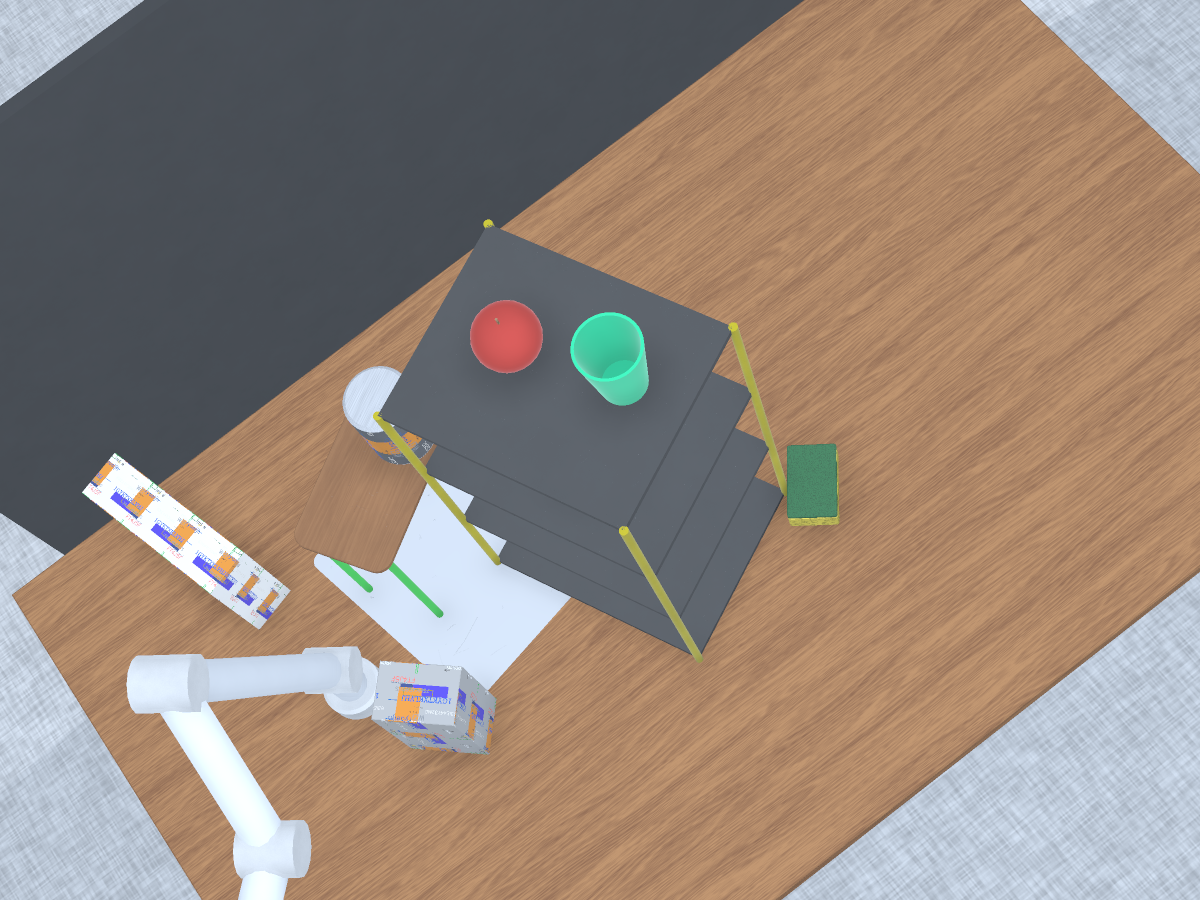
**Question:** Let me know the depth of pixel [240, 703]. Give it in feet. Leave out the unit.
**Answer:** 7.8

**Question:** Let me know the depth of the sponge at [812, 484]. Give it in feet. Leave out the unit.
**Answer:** 7.5

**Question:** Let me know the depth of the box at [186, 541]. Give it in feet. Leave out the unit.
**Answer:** 7.4

